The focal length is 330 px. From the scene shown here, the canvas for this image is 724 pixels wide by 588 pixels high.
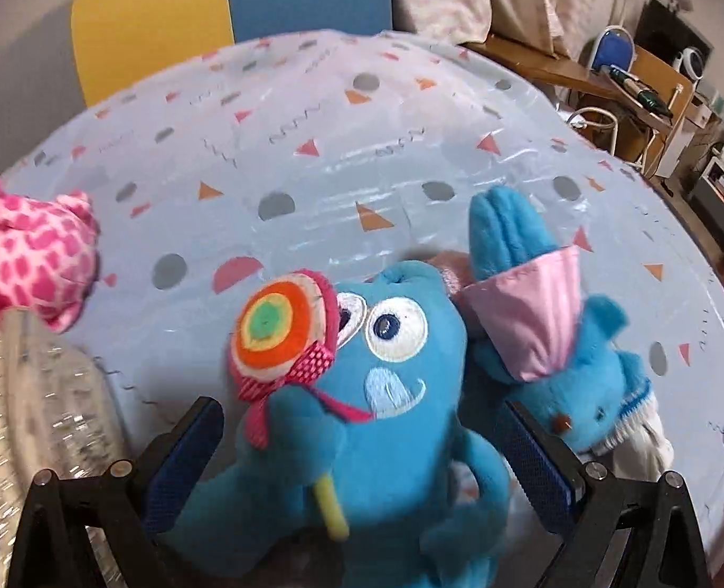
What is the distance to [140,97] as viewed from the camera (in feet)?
1.219

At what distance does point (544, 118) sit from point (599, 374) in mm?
481

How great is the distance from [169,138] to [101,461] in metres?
0.380

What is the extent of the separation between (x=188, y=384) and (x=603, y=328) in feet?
0.742

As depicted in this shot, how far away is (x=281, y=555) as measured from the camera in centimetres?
12.3

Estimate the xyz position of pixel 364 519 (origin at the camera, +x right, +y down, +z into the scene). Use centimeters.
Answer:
(0.1, 8.3, 9.9)

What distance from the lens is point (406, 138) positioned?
0.973 feet

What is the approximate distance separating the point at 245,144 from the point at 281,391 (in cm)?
28.3

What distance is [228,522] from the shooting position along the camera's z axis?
0.099 metres

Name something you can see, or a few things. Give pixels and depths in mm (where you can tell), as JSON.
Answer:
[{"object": "blue monster plush", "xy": [392, 410], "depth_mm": 117}, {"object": "blue bear", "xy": [588, 385], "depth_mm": 114}, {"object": "pink spotted plush", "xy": [27, 263]}, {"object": "glittery silver box", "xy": [17, 436]}]

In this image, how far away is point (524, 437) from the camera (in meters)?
0.082

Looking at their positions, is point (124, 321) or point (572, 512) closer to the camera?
point (572, 512)

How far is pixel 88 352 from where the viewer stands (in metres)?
0.173

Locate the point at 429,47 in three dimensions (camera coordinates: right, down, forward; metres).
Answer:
(0.130, -0.473, 0.481)

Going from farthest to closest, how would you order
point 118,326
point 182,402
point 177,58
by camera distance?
point 177,58, point 118,326, point 182,402

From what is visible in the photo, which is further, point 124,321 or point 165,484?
point 124,321

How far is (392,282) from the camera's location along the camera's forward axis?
0.171 meters

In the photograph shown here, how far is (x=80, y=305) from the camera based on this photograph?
0.186m
